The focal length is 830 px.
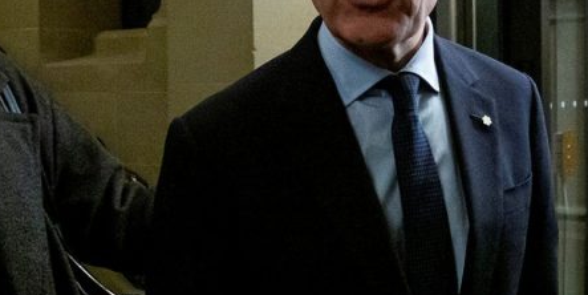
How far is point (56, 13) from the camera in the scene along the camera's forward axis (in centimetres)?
397

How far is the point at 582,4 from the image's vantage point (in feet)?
18.2

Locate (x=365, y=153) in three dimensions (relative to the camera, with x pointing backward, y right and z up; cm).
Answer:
(-114, 9, -1)

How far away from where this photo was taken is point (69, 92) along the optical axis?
12.7 ft

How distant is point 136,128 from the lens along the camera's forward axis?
3.63 m

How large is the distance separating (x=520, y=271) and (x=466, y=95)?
0.27 metres

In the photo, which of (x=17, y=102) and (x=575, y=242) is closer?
(x=17, y=102)

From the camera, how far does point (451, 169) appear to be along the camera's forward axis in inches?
46.4

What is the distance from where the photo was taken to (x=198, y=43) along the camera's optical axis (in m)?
2.78

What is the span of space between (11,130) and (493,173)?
67 centimetres

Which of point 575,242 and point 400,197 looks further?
point 575,242

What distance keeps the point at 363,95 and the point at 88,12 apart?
3238mm

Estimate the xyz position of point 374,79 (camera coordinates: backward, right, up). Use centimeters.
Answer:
(-113, 10, 9)

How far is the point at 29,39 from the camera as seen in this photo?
3968 mm

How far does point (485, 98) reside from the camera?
1.25 metres

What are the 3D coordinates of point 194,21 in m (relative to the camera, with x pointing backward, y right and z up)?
(-2.79, -0.34, 0.42)

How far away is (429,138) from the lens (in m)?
1.19

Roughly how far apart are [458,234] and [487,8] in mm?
3661

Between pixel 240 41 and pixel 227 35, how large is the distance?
0.20 ft

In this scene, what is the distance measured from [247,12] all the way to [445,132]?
1.56 metres
